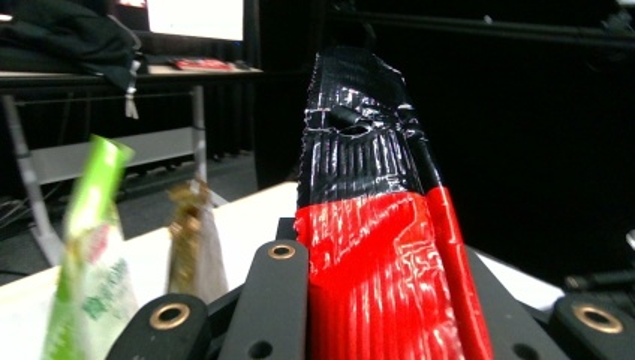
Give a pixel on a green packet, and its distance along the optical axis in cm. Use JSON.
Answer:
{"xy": [90, 248], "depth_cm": 16.4}

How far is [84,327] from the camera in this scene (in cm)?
16.0

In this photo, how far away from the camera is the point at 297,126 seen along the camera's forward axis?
1.60 meters

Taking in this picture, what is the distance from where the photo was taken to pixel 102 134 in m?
1.62

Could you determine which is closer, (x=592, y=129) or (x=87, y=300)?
(x=87, y=300)

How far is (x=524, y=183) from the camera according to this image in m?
1.11

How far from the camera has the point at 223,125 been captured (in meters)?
2.30

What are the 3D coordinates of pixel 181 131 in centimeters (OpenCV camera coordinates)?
(-72.8, -26.1, 175.8)

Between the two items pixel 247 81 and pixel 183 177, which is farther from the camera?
pixel 183 177

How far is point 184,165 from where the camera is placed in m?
2.20

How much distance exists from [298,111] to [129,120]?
902 millimetres

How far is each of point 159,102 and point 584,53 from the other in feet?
5.99

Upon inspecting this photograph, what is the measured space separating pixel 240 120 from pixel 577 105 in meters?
1.96

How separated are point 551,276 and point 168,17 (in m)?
1.88

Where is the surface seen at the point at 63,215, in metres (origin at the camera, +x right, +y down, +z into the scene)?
(-1.229, 0.174, 1.565)

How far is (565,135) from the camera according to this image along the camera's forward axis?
3.310 ft

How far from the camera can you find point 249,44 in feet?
5.29

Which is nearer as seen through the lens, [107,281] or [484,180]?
[107,281]
